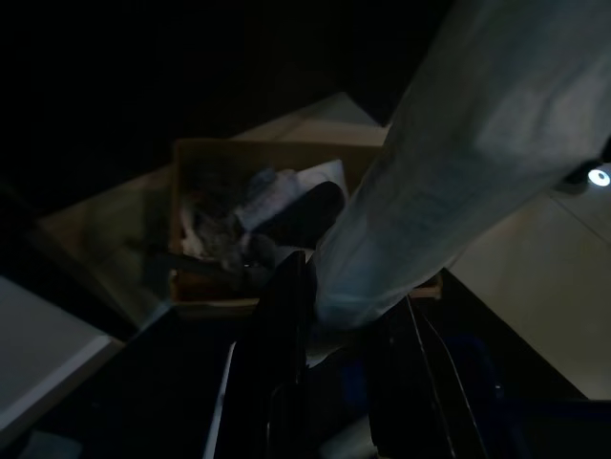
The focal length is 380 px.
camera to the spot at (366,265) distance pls Roughly 0.062 metres from the viewpoint.
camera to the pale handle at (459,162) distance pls Roughly 0.051 metres from the viewpoint.
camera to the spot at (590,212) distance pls Roughly 0.844 metres from the viewpoint.
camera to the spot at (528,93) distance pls Roughly 0.043 metres from the viewpoint.
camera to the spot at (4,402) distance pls Roughly 0.470 metres from the viewpoint.
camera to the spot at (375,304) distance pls Roughly 0.070 metres from the viewpoint.
